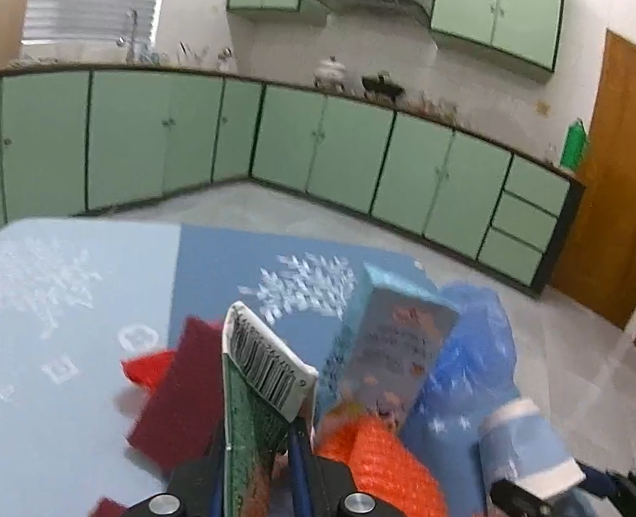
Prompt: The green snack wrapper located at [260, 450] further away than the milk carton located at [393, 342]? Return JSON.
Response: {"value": false}

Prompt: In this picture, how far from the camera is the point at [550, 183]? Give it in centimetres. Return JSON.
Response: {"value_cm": 189.6}

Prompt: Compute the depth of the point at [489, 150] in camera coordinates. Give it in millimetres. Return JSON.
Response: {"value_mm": 2017}

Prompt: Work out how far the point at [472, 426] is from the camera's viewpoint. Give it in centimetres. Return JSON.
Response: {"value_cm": 27.2}

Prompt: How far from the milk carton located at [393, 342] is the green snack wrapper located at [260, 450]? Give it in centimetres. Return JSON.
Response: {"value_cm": 10.4}

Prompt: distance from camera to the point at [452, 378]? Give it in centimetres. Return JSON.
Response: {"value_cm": 19.8}

